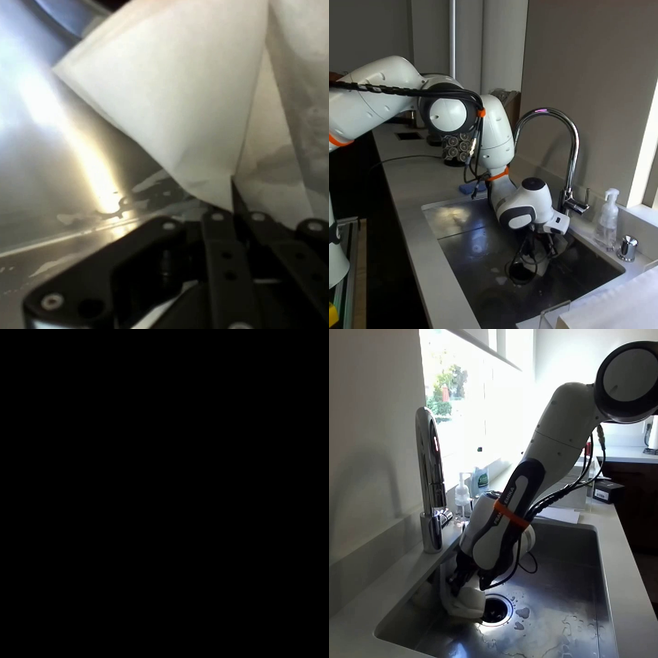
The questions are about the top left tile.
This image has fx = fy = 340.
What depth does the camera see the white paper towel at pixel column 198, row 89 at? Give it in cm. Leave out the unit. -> 12.6
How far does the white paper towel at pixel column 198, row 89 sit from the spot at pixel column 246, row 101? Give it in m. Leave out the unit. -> 0.020
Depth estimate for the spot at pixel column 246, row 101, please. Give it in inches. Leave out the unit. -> 5.3
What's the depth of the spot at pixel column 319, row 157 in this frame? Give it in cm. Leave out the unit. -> 16.6
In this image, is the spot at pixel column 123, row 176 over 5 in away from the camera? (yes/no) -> Yes
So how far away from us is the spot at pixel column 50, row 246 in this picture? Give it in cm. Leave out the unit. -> 18.9
